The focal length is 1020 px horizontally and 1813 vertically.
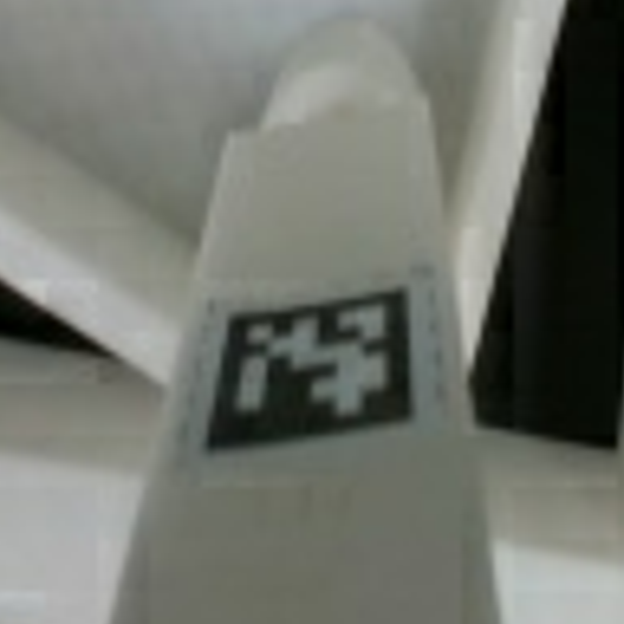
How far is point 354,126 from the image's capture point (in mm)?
152

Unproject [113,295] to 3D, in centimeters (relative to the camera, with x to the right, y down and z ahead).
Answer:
(-3.4, -0.2, 17.8)

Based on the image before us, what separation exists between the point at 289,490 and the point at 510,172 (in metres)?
0.087

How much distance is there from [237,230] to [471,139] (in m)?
0.066

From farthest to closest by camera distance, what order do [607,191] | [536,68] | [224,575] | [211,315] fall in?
[607,191], [536,68], [211,315], [224,575]

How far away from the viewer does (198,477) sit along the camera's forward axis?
9.7 centimetres

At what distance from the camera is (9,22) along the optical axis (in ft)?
0.647

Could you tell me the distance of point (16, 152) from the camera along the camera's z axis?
194 millimetres

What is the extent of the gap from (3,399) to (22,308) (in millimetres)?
16

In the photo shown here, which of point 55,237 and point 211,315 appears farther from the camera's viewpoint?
point 55,237

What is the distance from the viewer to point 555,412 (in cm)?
20.9

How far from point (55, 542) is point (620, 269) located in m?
0.112

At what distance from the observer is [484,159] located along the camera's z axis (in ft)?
0.559

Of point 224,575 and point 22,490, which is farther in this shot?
point 22,490

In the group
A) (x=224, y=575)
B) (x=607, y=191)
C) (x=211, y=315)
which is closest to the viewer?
(x=224, y=575)

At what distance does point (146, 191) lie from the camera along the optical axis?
201mm

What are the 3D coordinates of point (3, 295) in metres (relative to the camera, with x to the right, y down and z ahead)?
(-0.061, -0.002, 0.208)

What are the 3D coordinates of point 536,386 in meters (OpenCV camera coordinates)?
(0.046, 0.009, 0.208)

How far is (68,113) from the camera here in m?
0.199

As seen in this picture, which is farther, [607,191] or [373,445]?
[607,191]

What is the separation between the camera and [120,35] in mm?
196

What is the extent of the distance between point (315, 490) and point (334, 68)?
97 millimetres
